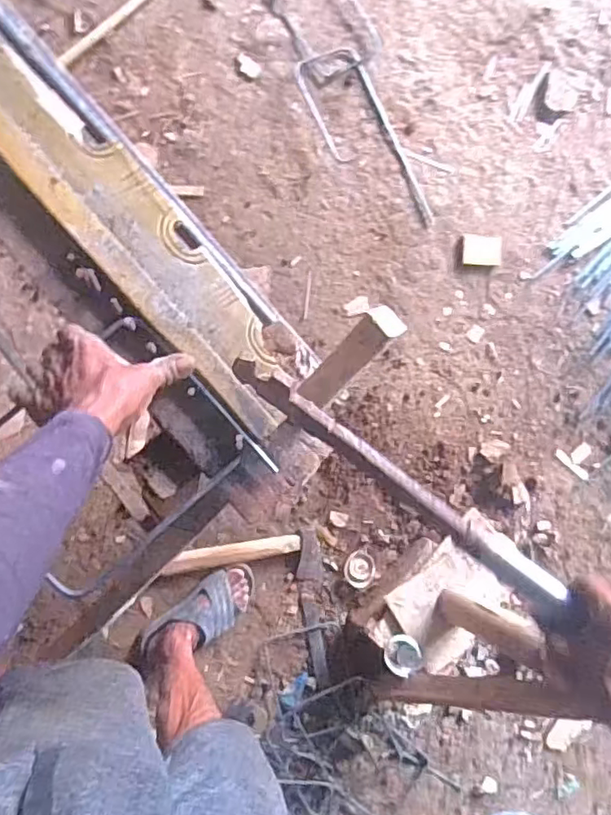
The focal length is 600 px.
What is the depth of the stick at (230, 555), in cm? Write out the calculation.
Endpoints: (164, 566), (301, 541)
True span ≈ 30.3 cm
Span in pixels = sqrt((301 - 164)^2 + (566 - 541)^2) = 139 px
Distance = focal length * true span / span in pixels = 600 * 30.3 / 139 = 130.8 cm
